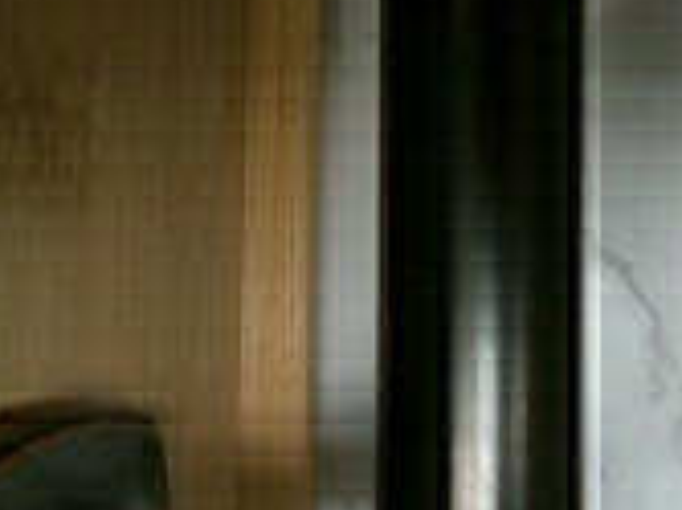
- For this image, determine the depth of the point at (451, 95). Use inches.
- 4.8in
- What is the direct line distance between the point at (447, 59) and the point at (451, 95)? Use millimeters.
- 4mm
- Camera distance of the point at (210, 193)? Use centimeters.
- 19.0cm
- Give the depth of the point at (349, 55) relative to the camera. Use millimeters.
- 219mm
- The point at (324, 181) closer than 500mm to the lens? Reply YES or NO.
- YES
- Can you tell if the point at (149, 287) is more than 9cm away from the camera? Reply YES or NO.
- YES
